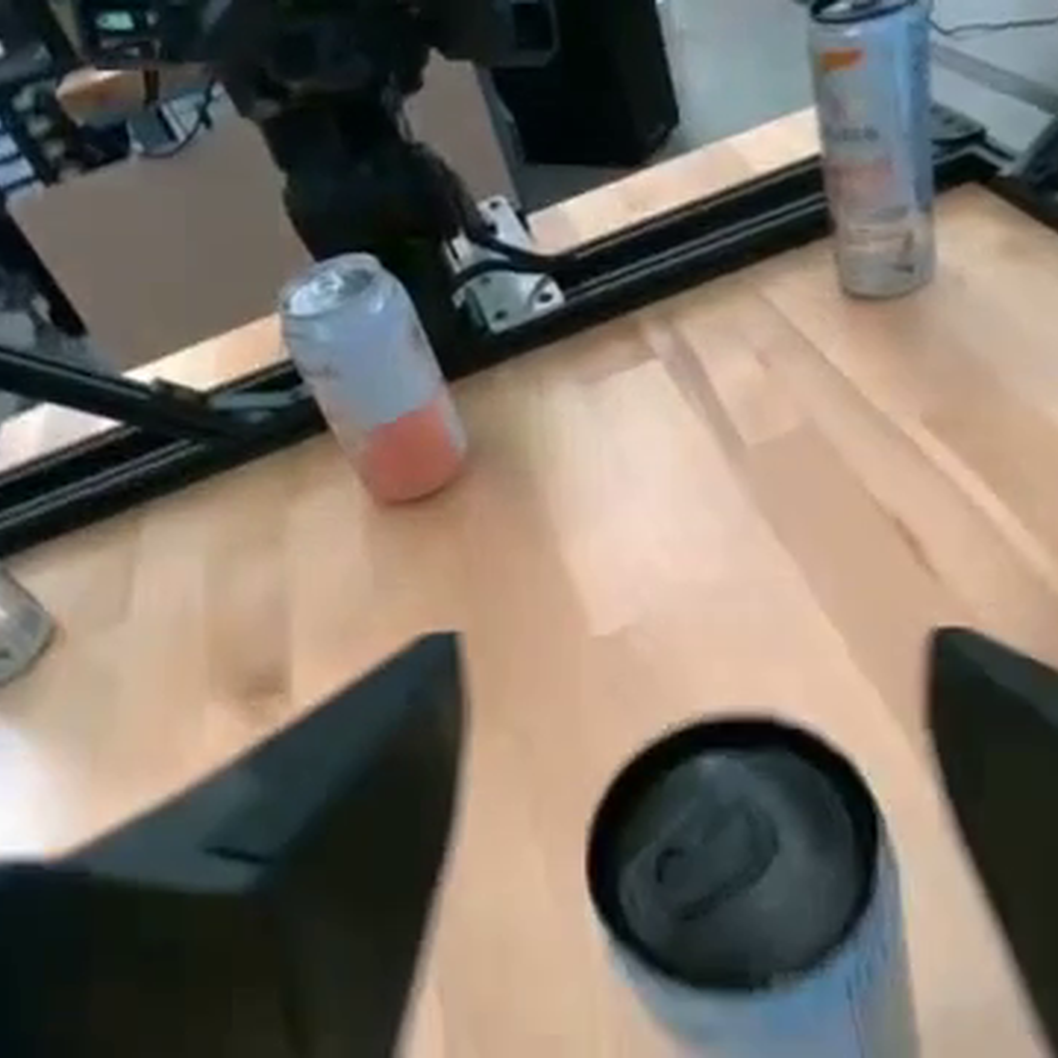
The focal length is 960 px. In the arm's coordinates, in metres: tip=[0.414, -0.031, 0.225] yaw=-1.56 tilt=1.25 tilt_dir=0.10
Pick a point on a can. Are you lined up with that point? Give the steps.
Can: at (742, 862)
Spot straight below the gripper: (791, 976)
Offset right in the image ≈ -0.006 m
Offset up in the image ≈ 0.020 m
Image right, in the arm's axes = (cos(yaw), sin(yaw)) = (cos(-1.56), sin(-1.56)) = (0.011, -1.000)
Image up, in the arm's axes = (-sin(yaw), cos(yaw)) = (1.000, 0.011)
Move = offset right · image right + offset up · image up = -0.006 · (0.011, -1.000) + 0.020 · (1.000, 0.011) = (0.020, 0.006) m
Target = tip + move = (0.414, -0.031) + (0.020, 0.006) = (0.434, -0.025) m
Length of the move = √(0.020² + 0.006²) = 0.021 m
Lined up (within 0.02 m)? 0.021 ≥ 0.02, so no
